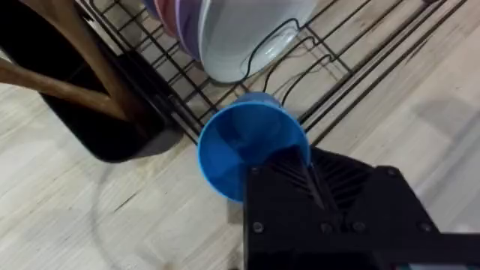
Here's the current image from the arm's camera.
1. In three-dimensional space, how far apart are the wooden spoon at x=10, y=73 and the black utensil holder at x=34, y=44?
About 7.7 centimeters.
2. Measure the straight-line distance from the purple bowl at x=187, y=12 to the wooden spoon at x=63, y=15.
About 8.0 centimeters.
